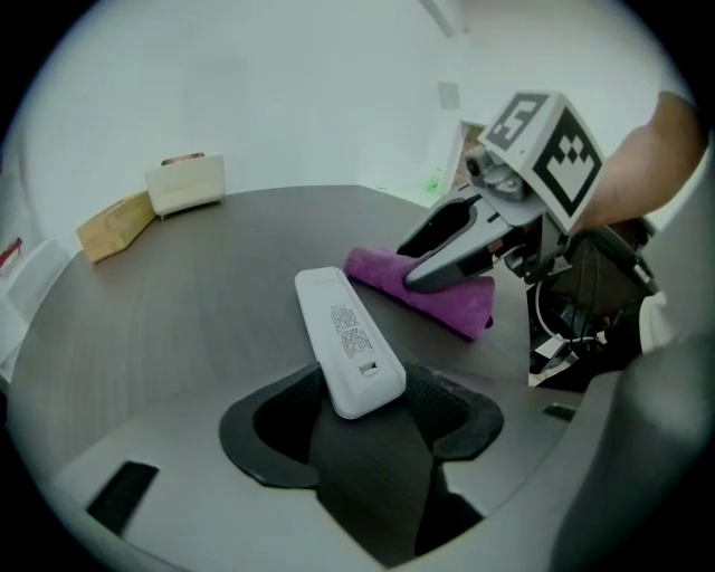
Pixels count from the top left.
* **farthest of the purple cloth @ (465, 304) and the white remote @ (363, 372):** the purple cloth
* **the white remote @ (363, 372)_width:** 1.6 inches
